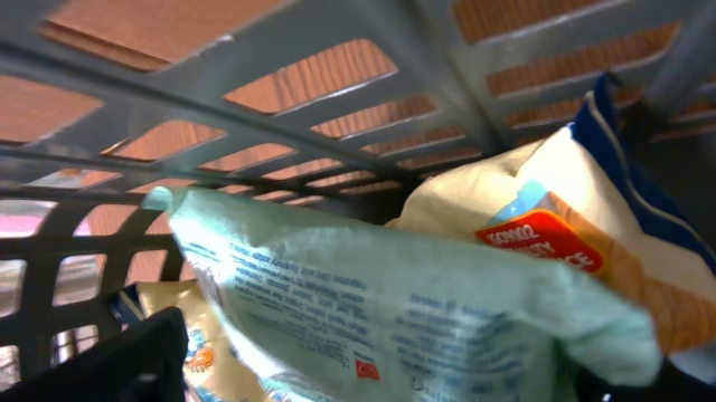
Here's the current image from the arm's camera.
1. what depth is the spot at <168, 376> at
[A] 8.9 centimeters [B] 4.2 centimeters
[A] 8.9 centimeters
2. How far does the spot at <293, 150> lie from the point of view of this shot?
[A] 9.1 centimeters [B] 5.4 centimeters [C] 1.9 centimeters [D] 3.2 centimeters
[A] 9.1 centimeters
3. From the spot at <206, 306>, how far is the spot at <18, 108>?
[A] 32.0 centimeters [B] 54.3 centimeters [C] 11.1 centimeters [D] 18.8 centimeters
[C] 11.1 centimeters
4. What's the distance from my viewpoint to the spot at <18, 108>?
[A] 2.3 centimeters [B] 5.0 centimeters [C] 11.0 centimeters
[B] 5.0 centimeters
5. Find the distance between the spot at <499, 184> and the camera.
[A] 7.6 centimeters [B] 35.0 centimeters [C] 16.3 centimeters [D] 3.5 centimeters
[A] 7.6 centimeters
